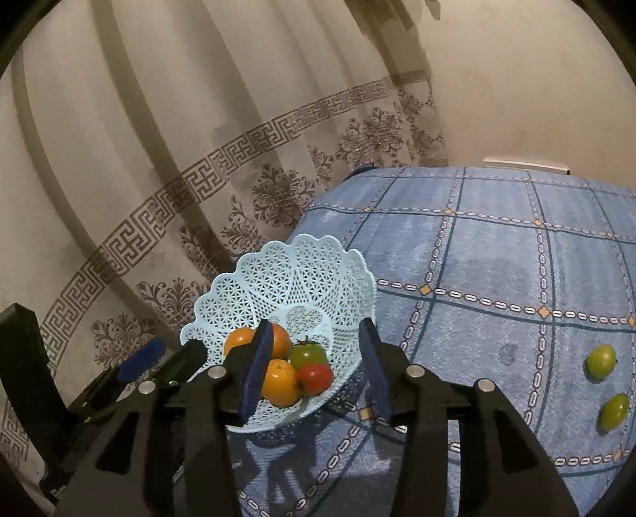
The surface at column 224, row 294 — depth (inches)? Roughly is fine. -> Roughly 11 in from the viewpoint.
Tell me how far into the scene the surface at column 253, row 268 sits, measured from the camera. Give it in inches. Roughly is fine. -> The surface at column 253, row 268 sits about 12 in away.
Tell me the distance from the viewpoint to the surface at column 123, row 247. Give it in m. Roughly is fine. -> The surface at column 123, row 247 sits about 0.21 m away.
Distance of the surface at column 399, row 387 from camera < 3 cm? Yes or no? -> no
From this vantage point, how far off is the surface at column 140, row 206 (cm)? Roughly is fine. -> Looks like 23 cm.
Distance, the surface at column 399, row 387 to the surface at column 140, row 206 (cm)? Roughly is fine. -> That's roughly 30 cm.
